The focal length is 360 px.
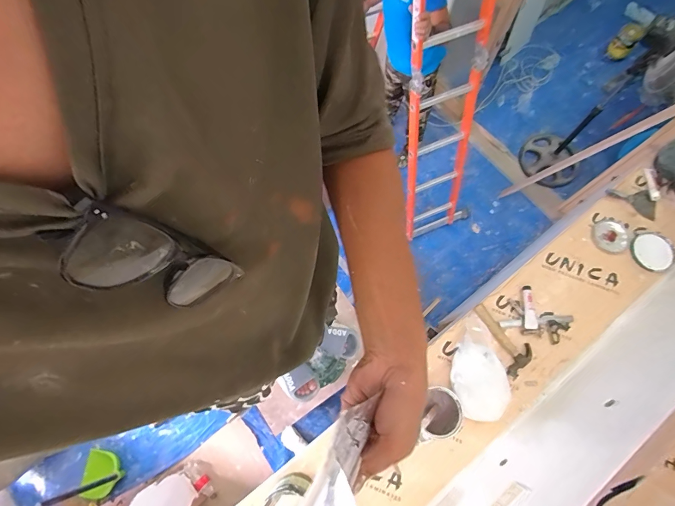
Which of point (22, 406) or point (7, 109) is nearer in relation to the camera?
point (7, 109)

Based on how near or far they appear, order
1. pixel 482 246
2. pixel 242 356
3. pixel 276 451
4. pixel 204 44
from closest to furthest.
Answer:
pixel 204 44 → pixel 242 356 → pixel 276 451 → pixel 482 246

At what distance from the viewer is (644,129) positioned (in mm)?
2000

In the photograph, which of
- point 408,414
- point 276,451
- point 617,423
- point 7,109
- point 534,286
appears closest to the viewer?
point 7,109

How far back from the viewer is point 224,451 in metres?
2.176

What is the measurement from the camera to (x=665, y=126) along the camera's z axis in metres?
1.880

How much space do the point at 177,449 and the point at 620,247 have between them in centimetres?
258.0

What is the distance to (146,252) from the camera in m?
0.189

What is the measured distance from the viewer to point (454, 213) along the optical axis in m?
2.597

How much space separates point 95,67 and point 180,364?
0.228 m

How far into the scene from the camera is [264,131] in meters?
0.215

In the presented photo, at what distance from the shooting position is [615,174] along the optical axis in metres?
2.308

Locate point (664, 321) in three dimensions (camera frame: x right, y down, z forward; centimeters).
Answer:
(123.8, 25.9, 136.3)

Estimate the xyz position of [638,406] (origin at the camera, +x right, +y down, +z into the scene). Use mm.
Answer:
(945, 482, 1130)

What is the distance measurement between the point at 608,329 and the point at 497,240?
4.031 feet

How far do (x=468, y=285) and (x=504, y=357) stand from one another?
3.624ft

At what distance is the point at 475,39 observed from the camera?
1.770 meters

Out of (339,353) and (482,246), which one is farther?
(482,246)

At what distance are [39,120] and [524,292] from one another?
168.7 centimetres

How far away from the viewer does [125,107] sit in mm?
150

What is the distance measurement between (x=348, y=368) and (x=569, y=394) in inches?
34.80

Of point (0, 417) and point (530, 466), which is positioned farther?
point (530, 466)

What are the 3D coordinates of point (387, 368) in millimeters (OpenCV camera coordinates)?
(41, 94, 296)
